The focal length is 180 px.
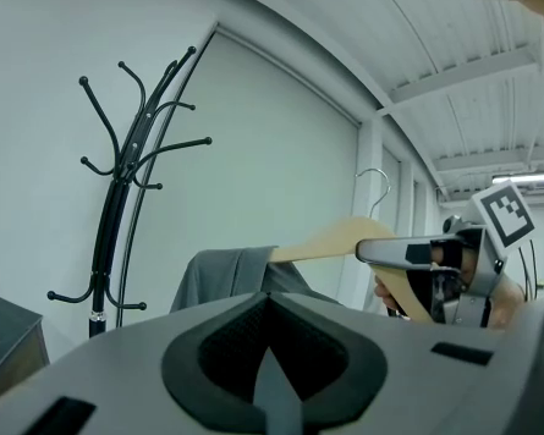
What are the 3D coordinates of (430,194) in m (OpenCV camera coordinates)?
(2.803, -0.366, 2.674)

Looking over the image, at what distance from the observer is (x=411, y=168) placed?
2.08 metres

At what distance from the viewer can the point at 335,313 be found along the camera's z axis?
84 mm

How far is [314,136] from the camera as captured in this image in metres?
1.33

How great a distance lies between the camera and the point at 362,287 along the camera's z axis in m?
1.44

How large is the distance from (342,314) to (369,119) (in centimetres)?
203.5

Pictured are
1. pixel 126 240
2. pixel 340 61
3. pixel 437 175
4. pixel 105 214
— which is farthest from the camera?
pixel 437 175

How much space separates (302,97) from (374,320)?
5.088 feet

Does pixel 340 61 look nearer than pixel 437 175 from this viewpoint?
Yes

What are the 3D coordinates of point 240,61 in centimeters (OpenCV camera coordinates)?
(-20.5, -103.1, 97.8)

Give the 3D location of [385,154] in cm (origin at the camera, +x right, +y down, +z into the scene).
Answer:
(137.6, -74.6, 195.9)

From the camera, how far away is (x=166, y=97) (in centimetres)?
66.5

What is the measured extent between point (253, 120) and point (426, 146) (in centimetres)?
250.9

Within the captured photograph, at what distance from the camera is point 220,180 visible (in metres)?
0.97

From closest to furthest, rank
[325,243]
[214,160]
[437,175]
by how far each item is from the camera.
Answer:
1. [325,243]
2. [214,160]
3. [437,175]

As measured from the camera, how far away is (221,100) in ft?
3.09

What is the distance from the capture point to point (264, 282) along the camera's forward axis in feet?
0.81

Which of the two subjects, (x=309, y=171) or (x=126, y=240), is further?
(x=309, y=171)

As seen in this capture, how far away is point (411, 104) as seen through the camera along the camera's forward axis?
4.395ft

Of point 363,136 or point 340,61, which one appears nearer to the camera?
point 340,61

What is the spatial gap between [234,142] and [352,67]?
1.16m

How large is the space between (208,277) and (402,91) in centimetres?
216.2

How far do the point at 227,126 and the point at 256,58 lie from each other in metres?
0.62
